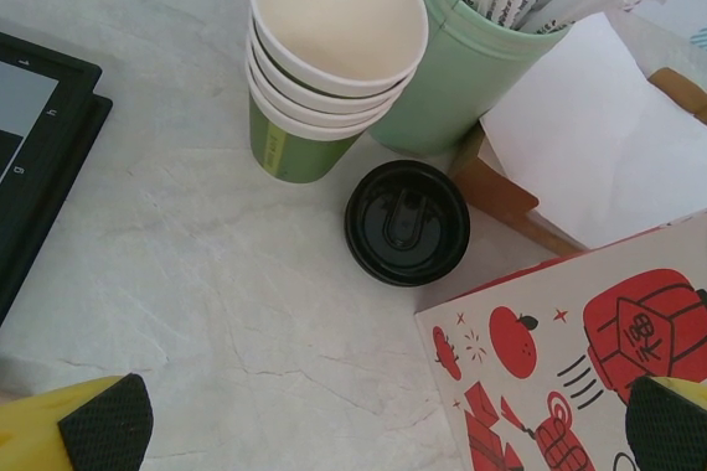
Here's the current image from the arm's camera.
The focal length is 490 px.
- Ignoring left and right, is the loose black lid up or down from the wooden holder near (603, 150) in the picture?
= down
- If the robot picked up the wooden holder near (603, 150), would it need to carry it left or right to reach the loose black lid?
= left
